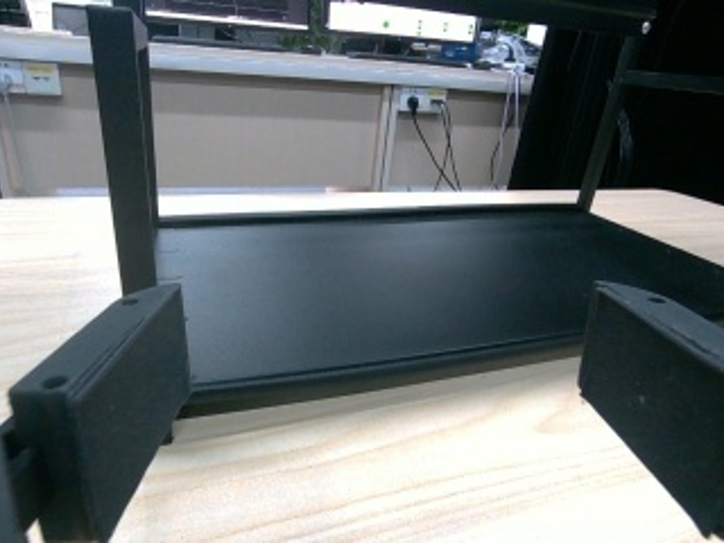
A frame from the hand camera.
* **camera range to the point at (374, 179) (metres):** 1.54
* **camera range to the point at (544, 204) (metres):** 0.41
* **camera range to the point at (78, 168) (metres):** 1.25
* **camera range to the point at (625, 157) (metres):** 1.23
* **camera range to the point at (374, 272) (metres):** 0.26
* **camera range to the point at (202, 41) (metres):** 1.50
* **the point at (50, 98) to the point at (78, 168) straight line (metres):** 0.18
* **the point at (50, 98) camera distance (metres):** 1.16
